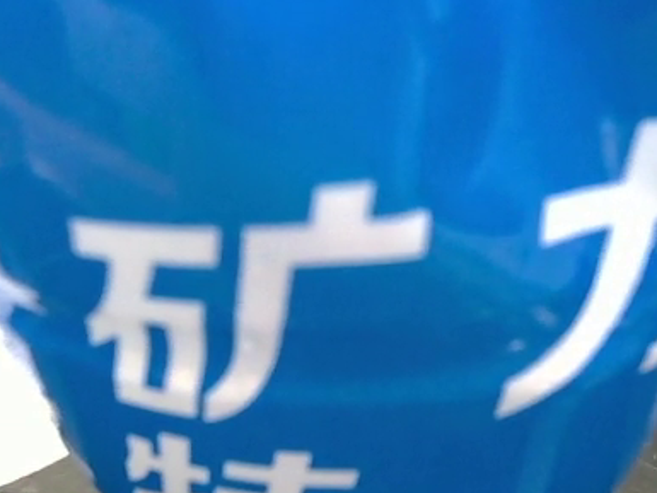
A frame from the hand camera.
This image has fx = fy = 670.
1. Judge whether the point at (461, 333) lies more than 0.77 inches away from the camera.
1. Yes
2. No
1
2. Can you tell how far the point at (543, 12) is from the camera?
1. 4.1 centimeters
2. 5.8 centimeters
1
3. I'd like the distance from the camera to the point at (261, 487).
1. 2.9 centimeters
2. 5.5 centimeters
2
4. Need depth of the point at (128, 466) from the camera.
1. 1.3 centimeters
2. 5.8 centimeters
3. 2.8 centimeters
2
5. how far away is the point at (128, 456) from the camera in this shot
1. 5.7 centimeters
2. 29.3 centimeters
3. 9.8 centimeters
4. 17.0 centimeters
1
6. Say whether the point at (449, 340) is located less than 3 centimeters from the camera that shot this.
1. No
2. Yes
1
